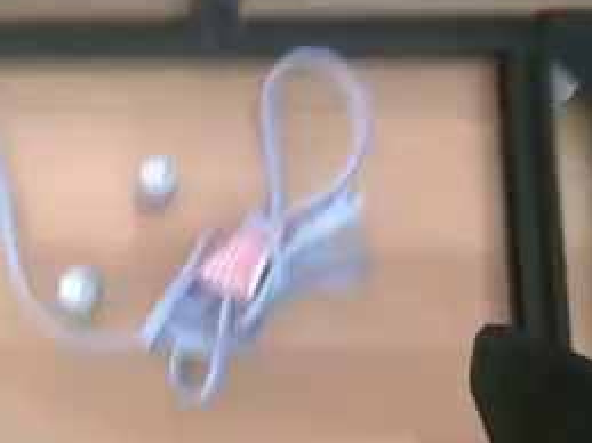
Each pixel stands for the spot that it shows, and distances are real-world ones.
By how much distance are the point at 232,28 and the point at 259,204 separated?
0.088 m

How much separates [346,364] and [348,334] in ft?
0.049

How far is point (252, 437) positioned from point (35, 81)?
20.9 centimetres

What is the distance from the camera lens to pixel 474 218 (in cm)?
40.2

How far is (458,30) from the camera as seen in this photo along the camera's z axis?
40.0 cm

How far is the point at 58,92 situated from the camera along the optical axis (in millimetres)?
370

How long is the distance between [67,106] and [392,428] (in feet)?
0.748

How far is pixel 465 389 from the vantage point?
1.292 feet

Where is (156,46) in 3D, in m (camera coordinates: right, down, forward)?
(-0.070, -0.087, 0.370)

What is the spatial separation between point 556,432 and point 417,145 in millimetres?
311

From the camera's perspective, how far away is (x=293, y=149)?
38.6 cm

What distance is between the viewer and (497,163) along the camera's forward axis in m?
0.406

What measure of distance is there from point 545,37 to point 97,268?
0.815 ft

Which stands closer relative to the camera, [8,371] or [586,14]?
[8,371]

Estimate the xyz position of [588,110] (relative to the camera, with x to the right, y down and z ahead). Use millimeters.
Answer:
(146, -56, 416)

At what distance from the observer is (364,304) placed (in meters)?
0.387

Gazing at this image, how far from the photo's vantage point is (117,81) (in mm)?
375

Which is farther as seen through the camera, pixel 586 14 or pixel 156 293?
pixel 586 14

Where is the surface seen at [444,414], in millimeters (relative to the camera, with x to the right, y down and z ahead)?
(72, 96, 390)

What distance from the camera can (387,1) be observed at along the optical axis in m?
0.396
